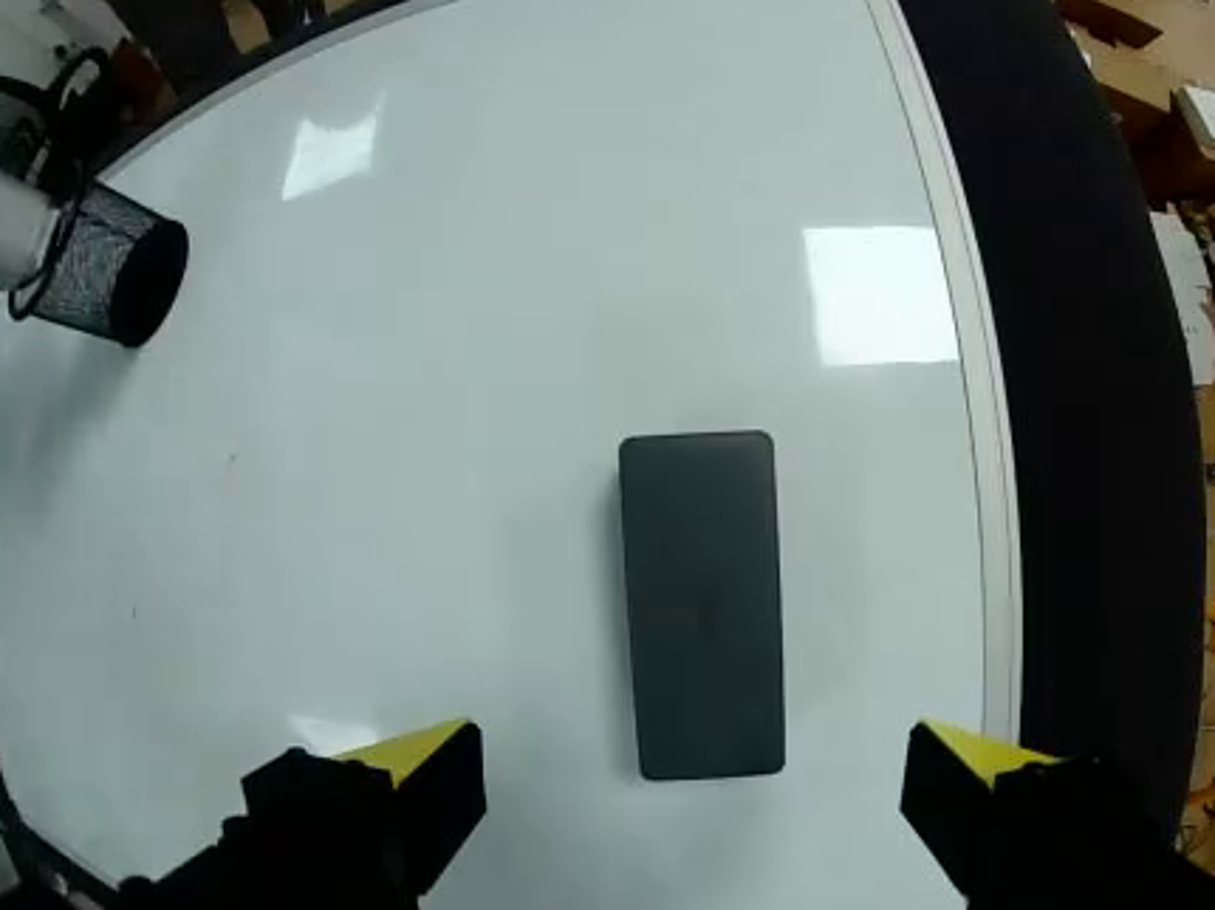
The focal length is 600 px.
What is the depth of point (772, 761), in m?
0.174
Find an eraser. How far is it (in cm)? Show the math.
Location: (699, 597)
Opposite edges: (695, 433), (710, 777)
Size in pixels = √((710 − 695)² + (777 − 433)²) = 344 px
True size ≈ 10.8 cm
Distance = focal length × true size ÷ size in pixels = 600 × 10.8 ÷ 344 = 18.8 cm
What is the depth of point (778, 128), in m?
0.214
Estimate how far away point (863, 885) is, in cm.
21.2
